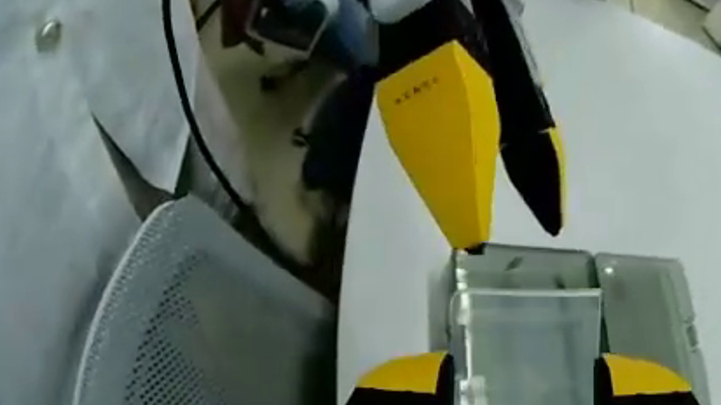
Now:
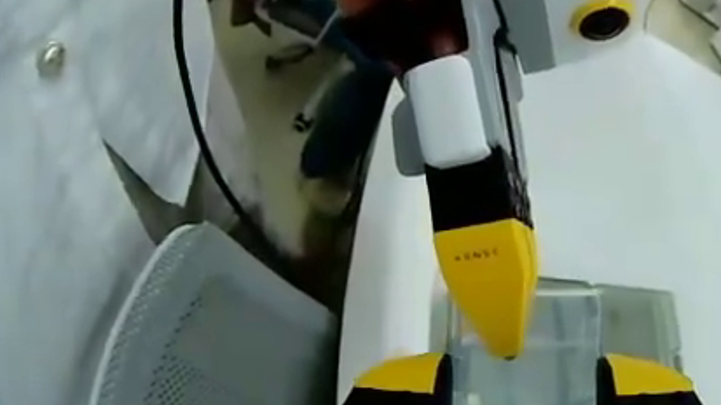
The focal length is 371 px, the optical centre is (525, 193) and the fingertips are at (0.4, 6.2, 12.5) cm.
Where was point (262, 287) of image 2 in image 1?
[251, 264]
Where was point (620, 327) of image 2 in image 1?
[626, 300]
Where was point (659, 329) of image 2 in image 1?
[669, 299]
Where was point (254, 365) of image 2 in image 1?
[244, 349]
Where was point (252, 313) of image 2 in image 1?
[239, 291]
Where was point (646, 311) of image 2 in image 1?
[654, 282]
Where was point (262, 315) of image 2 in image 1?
[250, 294]
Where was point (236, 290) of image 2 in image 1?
[223, 265]
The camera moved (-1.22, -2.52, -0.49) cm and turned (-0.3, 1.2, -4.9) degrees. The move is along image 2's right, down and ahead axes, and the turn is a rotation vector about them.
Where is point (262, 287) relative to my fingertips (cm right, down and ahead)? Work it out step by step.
Same point in image 1: (251, 264)
Lens distortion: too large to triangulate
Estimated depth ≈ 15.6 cm
Right of the camera ≈ -13.9 cm
Down from the camera ≈ 5.0 cm
Offset = (right, down, depth) − fingertips = (-13.9, 5.0, 15.6) − (0.4, 6.2, 12.5) = (-14.3, -1.2, 3.1) cm
Between the fingers? no
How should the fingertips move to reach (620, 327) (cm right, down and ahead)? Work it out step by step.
Same point in image 1: (626, 300)
Lens distortion: too large to triangulate
Estimated depth ≈ 31.7 cm
Right of the camera ≈ 8.8 cm
Down from the camera ≈ 12.3 cm
Offset = (right, down, depth) − fingertips = (8.8, 12.3, 31.7) − (0.4, 6.2, 12.5) = (8.4, 6.1, 19.2) cm
Between the fingers? no
